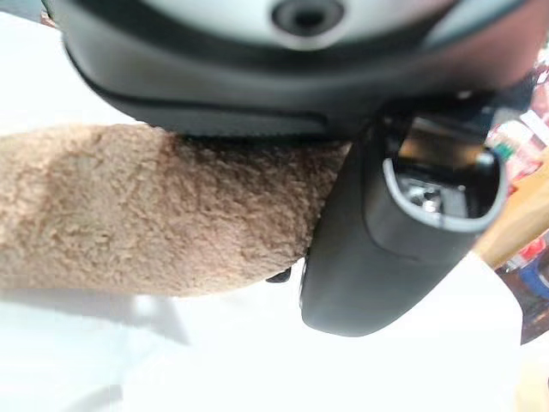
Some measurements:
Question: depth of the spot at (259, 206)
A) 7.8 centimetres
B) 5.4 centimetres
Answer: A)

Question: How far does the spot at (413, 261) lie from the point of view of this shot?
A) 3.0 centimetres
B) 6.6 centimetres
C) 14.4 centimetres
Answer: B)

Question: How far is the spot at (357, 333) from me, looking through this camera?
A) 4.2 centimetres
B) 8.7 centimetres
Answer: B)

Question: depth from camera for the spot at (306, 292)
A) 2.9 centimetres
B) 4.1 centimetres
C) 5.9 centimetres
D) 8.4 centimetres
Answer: D)

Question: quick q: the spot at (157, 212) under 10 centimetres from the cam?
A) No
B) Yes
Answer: B)

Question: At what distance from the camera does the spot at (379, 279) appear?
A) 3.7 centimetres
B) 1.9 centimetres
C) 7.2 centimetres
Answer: C)

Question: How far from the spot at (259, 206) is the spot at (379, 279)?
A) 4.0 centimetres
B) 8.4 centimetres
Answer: A)

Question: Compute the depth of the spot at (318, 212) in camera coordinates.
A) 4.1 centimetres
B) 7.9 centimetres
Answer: B)

